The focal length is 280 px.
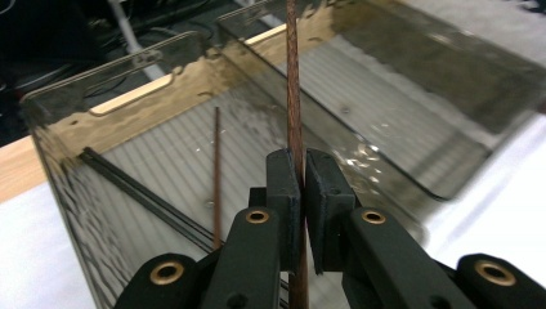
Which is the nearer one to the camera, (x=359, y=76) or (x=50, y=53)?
(x=359, y=76)

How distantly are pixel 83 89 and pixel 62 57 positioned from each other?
1.350 metres

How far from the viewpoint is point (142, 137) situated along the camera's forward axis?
0.288m

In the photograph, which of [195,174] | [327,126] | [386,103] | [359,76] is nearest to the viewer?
[327,126]

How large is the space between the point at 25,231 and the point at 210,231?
15.7 cm

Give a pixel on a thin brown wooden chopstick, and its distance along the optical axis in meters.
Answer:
[295, 97], 0.117 meters

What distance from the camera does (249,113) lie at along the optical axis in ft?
0.878

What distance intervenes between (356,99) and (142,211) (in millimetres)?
248

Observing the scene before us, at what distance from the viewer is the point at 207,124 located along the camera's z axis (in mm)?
297

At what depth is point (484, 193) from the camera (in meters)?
0.249

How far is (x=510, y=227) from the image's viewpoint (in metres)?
0.232

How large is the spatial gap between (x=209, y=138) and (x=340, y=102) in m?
0.151

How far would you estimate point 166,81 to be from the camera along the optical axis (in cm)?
28.6

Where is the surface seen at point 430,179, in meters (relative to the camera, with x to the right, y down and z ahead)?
(0.146, 0.023, 0.257)

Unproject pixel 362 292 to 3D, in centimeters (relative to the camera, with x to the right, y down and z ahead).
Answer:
(2.1, 3.2, 6.5)

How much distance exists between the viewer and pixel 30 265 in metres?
0.218

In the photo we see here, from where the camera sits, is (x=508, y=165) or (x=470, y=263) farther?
(x=508, y=165)

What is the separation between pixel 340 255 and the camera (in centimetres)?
7.8
